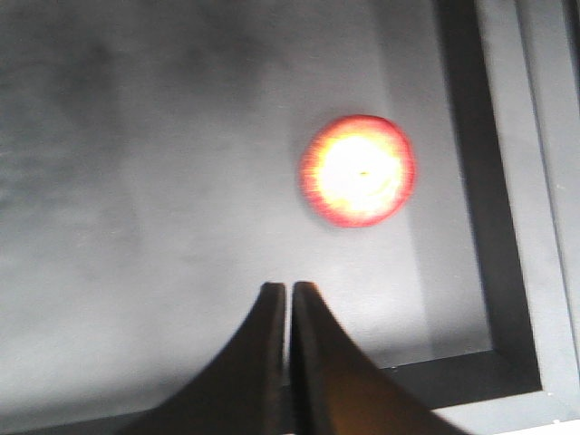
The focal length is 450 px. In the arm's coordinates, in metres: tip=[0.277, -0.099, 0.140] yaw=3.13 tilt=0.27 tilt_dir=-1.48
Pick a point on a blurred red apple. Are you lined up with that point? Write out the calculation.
Blurred red apple: at (358, 169)
Going straight down, the gripper lands at: (298, 213)
Offset right in the image ≈ 0.038 m
Offset up in the image ≈ 0.037 m
Image right, in the arm's axes = (cos(yaw), sin(yaw)) = (cos(3.13), sin(3.13)) = (-1.000, 0.012)
Image up, in the arm's axes = (-sin(yaw), cos(yaw)) = (-0.012, -1.000)
Move = offset right × image right + offset up × image up = 0.038 × (-1.000, 0.012) + 0.037 × (-0.012, -1.000) = (-0.038, -0.037) m
Goal = tip + move = (0.277, -0.099) + (-0.038, -0.037) = (0.239, -0.136) m
Length of the move = √((-0.038)² + (-0.037)²) = 0.053 m
Lined up (within 0.02 m)? 0.053 ≥ 0.02, so no
